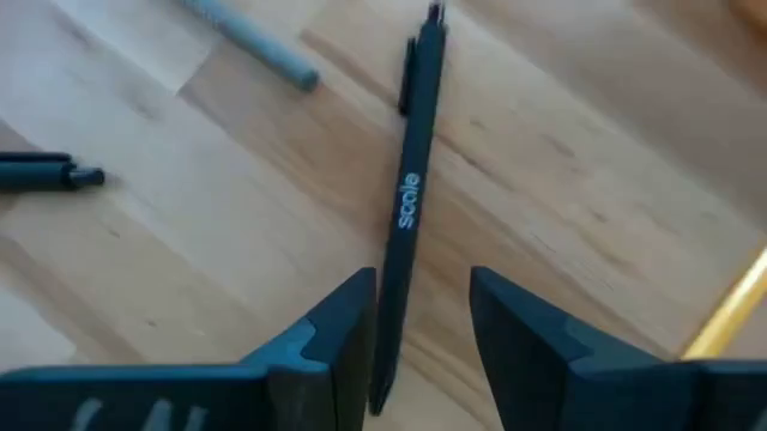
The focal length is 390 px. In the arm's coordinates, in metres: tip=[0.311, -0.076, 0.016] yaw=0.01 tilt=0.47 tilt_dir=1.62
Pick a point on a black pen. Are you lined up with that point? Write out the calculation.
Black pen: pixel (420, 93)
Spot straight below the gripper: (423, 277)
Error right in the picture ≈ -0.001 m
Error up in the picture ≈ 0.063 m
Picture right, in the arm's axes = (cos(yaw), sin(yaw)) = (cos(0.01), sin(0.01)) = (1.000, 0.010)
Picture up, in the arm's axes = (-sin(yaw), cos(yaw)) = (-0.010, 1.000)
Move = error right × picture right + error up × picture up = -0.001 × (1.000, 0.010) + 0.063 × (-0.010, 1.000) = (-0.002, 0.063) m
Goal = tip + move = (0.311, -0.076) + (-0.002, 0.063) = (0.309, -0.013) m
Distance to move = √((-0.002)² + 0.063²) = 0.063 m
Lined up (within 0.02 m)? 0.063 ≥ 0.02, so no
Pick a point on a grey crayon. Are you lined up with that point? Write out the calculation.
Grey crayon: pixel (237, 29)
Spot straight below the gripper: (423, 277)
Error right in the picture ≈ -0.066 m
Error up in the picture ≈ 0.088 m
Picture right, in the arm's axes = (cos(yaw), sin(yaw)) = (cos(0.01), sin(0.01)) = (1.000, 0.010)
Picture up, in the arm's axes = (-sin(yaw), cos(yaw)) = (-0.010, 1.000)
Move = error right × picture right + error up × picture up = -0.066 × (1.000, 0.010) + 0.088 × (-0.010, 1.000) = (-0.067, 0.087) m
Goal = tip + move = (0.311, -0.076) + (-0.067, 0.087) = (0.244, 0.011) m
Distance to move = √((-0.067)² + 0.087²) = 0.110 m
Lined up (within 0.02 m)? 0.110 ≥ 0.02, so no
